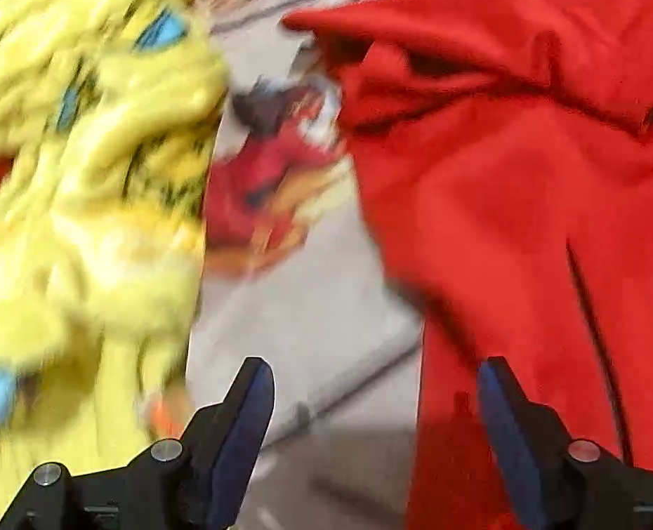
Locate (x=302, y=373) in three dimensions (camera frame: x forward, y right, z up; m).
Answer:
(0.208, -0.012, -0.053)

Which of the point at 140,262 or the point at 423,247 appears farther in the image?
the point at 140,262

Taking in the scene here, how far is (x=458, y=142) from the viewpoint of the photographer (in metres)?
0.206

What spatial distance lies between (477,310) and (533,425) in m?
0.081

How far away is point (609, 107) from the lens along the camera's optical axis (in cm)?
18.5

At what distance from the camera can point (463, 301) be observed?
6.25 inches

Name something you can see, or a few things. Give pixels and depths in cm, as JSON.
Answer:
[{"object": "printed bedspread", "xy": [305, 312], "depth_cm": 21.9}, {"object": "crumpled yellow printed garment", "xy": [81, 199], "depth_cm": 22.8}, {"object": "large red zip-up garment", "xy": [642, 241], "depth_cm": 16.2}]

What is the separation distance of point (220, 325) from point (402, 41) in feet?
0.673

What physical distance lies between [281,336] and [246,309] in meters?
0.031

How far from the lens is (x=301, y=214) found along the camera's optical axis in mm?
270

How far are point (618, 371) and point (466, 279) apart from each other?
0.078m

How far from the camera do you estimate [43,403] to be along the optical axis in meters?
0.216

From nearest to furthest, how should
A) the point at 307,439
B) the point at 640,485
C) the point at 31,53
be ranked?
the point at 640,485, the point at 307,439, the point at 31,53

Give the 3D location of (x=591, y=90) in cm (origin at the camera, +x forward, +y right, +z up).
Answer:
(19.2, 14.5, 9.8)

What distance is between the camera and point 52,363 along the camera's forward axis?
205 mm

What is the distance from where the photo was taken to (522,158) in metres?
0.187

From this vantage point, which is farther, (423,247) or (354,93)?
(354,93)

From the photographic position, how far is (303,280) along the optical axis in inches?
9.18
